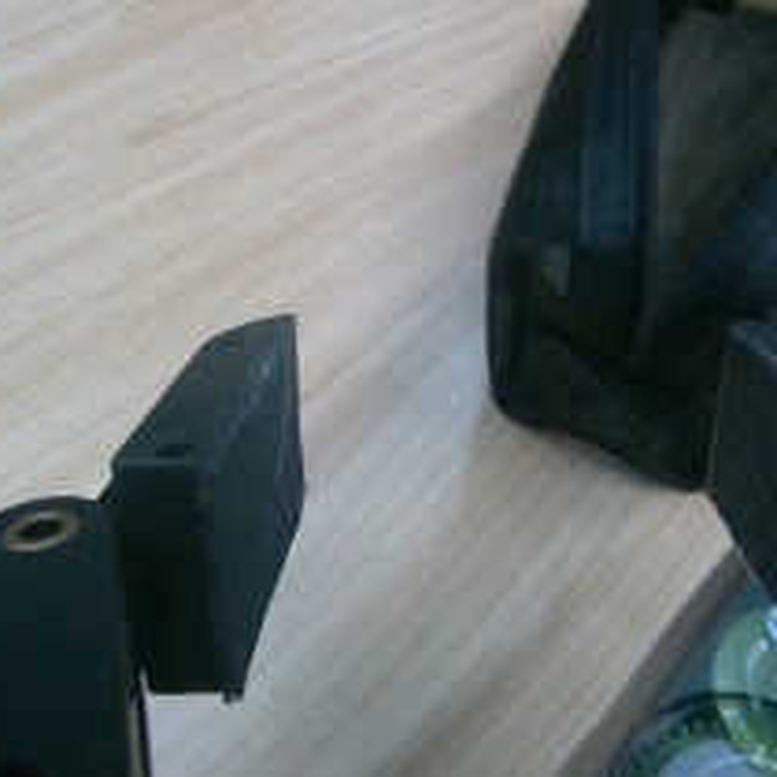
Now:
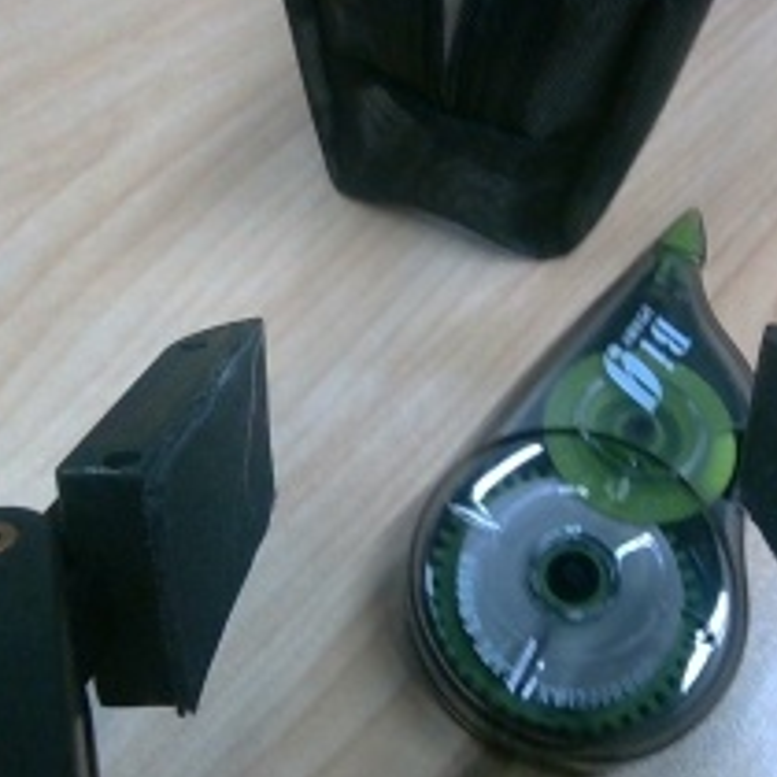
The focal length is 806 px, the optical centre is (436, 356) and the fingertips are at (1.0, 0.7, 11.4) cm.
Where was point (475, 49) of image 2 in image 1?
[668, 343]
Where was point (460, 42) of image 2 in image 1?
[655, 337]
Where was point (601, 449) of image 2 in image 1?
[769, 717]
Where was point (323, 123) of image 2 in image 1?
[497, 356]
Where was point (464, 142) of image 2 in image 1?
[626, 393]
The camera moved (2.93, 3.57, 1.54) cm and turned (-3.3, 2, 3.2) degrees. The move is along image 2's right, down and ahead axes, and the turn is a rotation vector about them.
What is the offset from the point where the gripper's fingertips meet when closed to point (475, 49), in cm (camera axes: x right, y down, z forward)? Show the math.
Same point in image 1: (668, 343)
Lens distortion: small
Corrected for the turn = (668, 343) rotated by (3.3, -2, -3.2) degrees = (636, 285)
Parallax in y = 285 - 49 = 236 px
Pixels from centre = 285 - 356 = -71 px
Depth = (focal length * move down - pixels from centre * move ahead) / parallax = (806 * 3.57 - (-71) * 1.54) / 236 = (2877.42 - (-109.34)) / 236 = 2986.76 / 236 = 12.7 cm
Right of the camera = (x - centre x) * depth / focal length = (475 - 436) * 12.7 / 806 = 0.6 cm
Down from the camera = (y - centre y) * depth / focal length = (49 - 356) * 12.7 / 806 = -4.8 cm
From the fingertips = (right, down, depth) - fingertips = (0.6, -4.8, 12.7) - (1.0, 0.7, 11.4) = (-0.4, -5.5, 1.3) cm
Would closing now pinch that exact spot? no
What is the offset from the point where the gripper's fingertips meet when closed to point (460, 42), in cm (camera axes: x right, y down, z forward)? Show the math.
Same point in image 1: (655, 337)
Lens distortion: small
Corrected for the turn = (655, 337) rotated by (3.3, -2, -3.2) degrees = (623, 279)
Parallax in y = 279 - 42 = 237 px
Pixels from centre = 279 - 356 = -77 px
Depth = (focal length * move down - pixels from centre * move ahead) / parallax = (806 * 3.57 - (-77) * 1.54) / 237 = (2877.42 - (-118.58)) / 237 = 2996 / 237 = 12.6 cm
Right of the camera = (x - centre x) * depth / focal length = (460 - 436) * 12.6 / 806 = 0.4 cm
Down from the camera = (y - centre y) * depth / focal length = (42 - 356) * 12.6 / 806 = -4.9 cm
From the fingertips = (right, down, depth) - fingertips = (0.4, -4.9, 12.6) - (1.0, 0.7, 11.4) = (-0.6, -5.6, 1.2) cm
Would closing now pinch that exact spot? no
